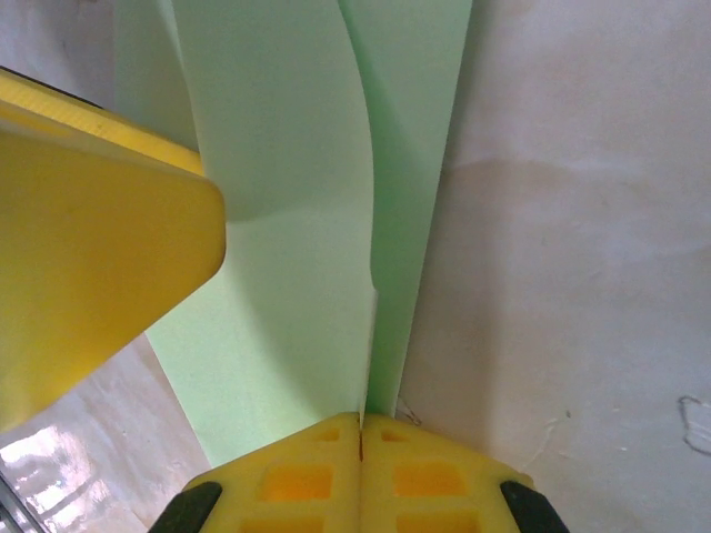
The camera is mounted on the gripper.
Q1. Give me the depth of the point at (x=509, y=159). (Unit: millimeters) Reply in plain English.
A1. Roughly 66 mm from the viewpoint.

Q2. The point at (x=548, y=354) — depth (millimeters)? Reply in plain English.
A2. About 69 mm.

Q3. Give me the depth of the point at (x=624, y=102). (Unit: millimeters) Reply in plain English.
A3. That's 56 mm.

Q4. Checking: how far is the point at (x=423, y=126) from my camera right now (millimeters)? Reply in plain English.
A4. Somewhere near 71 mm.

